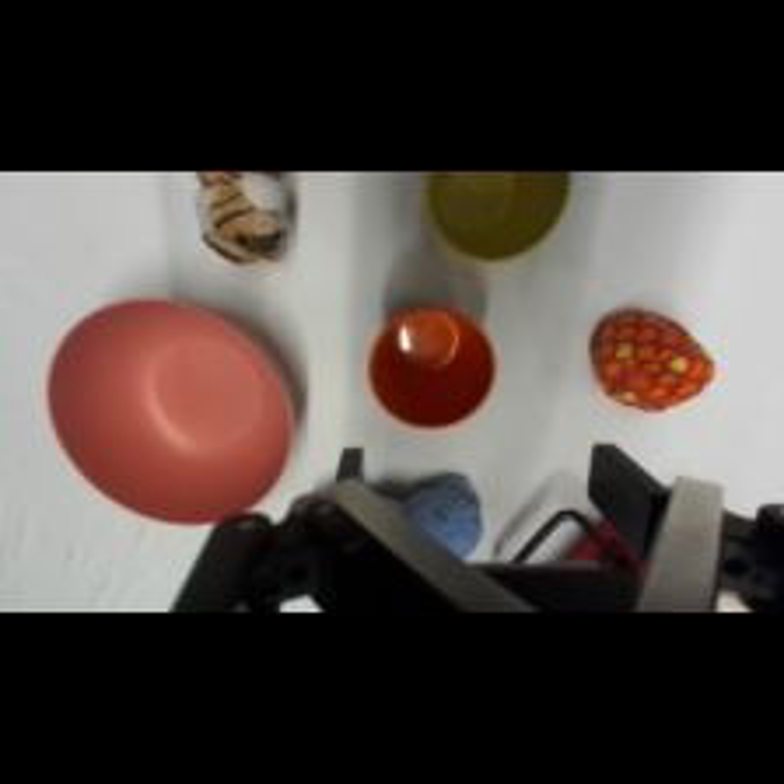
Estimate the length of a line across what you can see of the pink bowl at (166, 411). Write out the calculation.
True span ≈ 16.9 cm
Edges: (82, 323), (257, 499)
Span in pixels = sqrt((257 - 82)^2 + (499 - 323)^2) = 248 px
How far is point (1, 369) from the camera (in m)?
0.351
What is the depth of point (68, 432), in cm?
30.5
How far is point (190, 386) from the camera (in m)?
0.347
